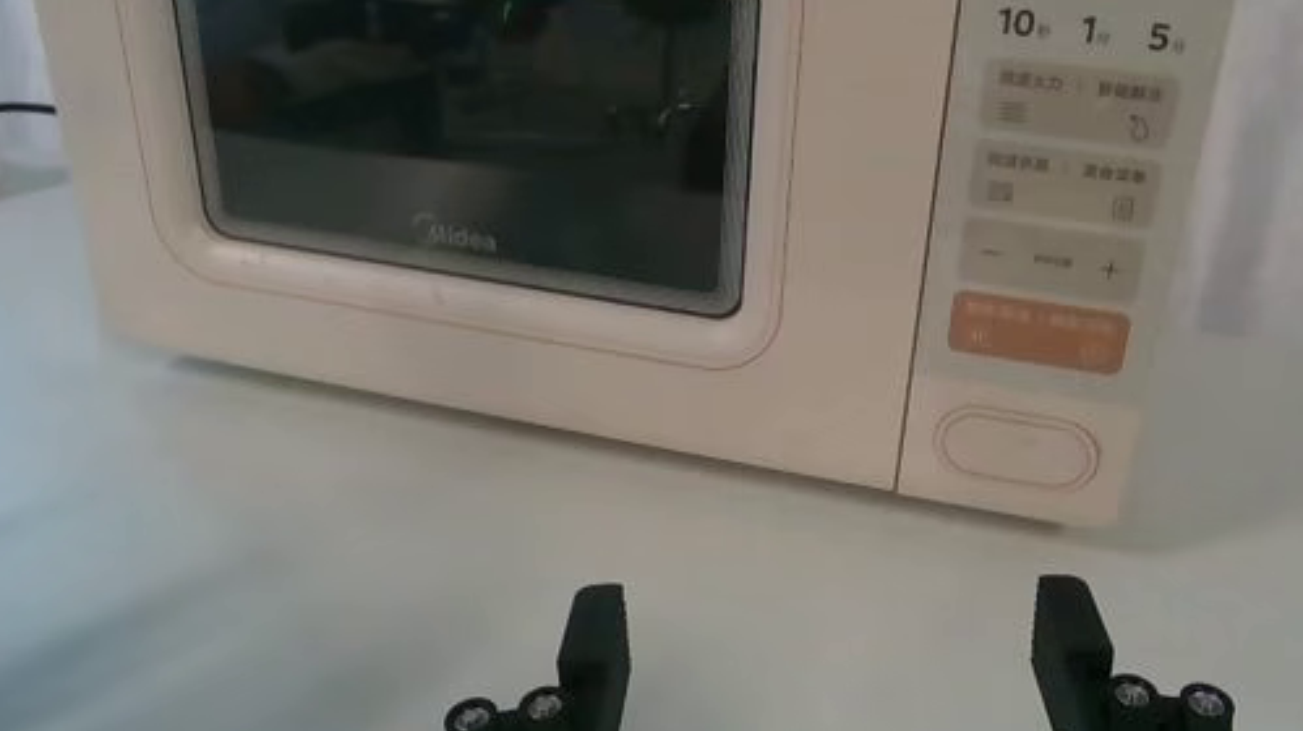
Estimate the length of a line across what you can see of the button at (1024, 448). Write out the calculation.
Real size ≈ 5.5 cm
Edges: (937, 434), (1094, 460)
Apparent size = √((1094 - 937)² + (460 - 434)²) = 159 px
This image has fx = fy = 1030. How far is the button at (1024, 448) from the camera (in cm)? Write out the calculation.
Distance from the camera = focal length × real size / apparent size = 1030 × 5.5 / 159 = 35.6 cm
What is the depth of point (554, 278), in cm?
39.0
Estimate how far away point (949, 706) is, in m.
0.31
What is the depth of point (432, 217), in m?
0.39
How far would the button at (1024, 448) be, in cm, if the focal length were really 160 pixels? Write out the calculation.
Distance from the camera = focal length × real size / apparent size = 160 × 5.5 / 159 = 5.5 cm
